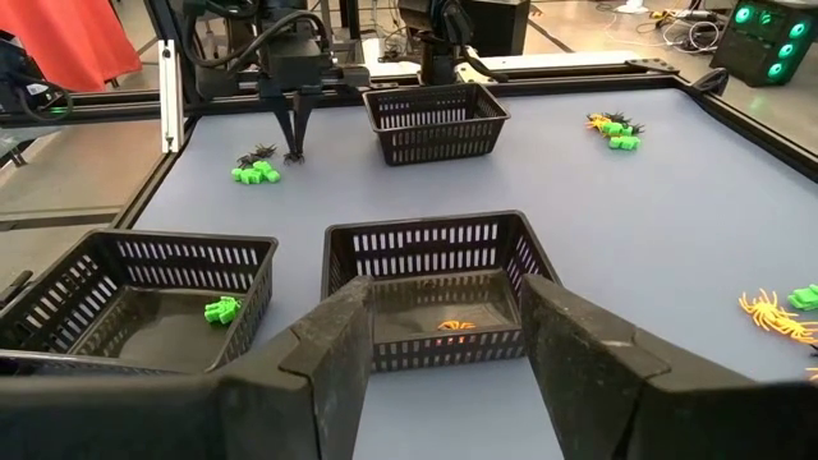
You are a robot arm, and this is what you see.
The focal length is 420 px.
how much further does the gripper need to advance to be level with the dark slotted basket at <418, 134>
36.5 cm
